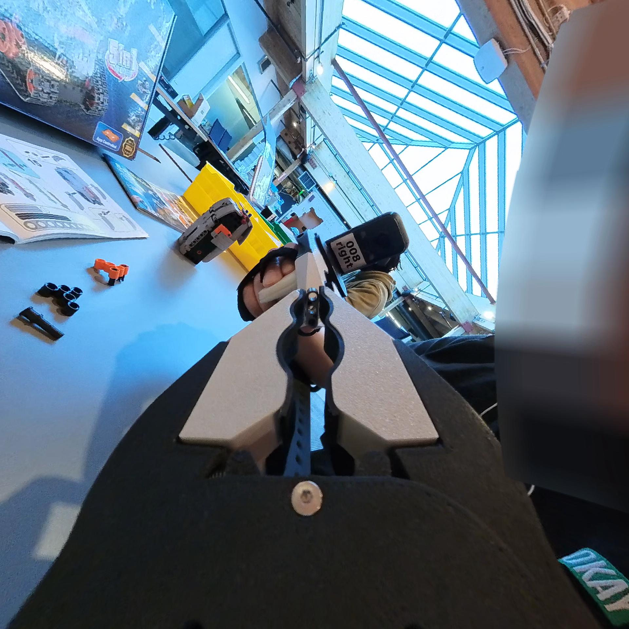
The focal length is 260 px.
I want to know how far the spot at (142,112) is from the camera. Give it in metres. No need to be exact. 0.42 metres
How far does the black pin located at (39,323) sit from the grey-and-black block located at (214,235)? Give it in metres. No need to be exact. 0.29 metres
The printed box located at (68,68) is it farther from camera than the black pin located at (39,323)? Yes
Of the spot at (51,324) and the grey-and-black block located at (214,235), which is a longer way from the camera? The grey-and-black block located at (214,235)
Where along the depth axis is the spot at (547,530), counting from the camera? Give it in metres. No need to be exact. 0.21 metres
